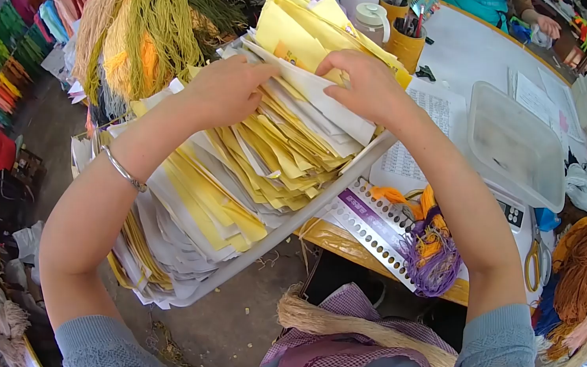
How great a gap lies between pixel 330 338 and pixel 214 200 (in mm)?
372

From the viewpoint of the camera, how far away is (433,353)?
381 millimetres

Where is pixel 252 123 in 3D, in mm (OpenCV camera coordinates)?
(-56, -82, 324)

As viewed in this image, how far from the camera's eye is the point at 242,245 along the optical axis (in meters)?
0.308

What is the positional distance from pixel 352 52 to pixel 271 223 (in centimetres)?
24.9

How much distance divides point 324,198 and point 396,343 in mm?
378

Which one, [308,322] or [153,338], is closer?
[308,322]

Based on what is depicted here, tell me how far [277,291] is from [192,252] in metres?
0.767

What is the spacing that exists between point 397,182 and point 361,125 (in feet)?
0.522

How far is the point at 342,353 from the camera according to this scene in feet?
0.935

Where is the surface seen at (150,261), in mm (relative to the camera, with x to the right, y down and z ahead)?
(-173, 95, 249)

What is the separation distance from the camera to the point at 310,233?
0.408m

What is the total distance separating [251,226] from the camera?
293 millimetres

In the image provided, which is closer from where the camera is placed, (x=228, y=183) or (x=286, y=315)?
(x=228, y=183)

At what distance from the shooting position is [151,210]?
287mm

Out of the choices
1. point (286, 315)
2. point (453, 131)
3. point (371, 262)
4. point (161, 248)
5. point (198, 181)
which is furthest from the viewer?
point (286, 315)

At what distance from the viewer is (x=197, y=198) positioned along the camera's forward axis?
0.993 feet

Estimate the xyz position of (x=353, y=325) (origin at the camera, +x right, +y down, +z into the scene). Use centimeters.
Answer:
(12.4, 29.7, 43.9)

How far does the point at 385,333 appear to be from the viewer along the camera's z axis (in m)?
0.423

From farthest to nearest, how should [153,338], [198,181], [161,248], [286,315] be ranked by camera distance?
[153,338]
[286,315]
[198,181]
[161,248]

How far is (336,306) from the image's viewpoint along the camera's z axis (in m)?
0.498

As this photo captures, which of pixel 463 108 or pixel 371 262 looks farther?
pixel 463 108

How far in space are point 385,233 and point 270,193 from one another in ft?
0.697
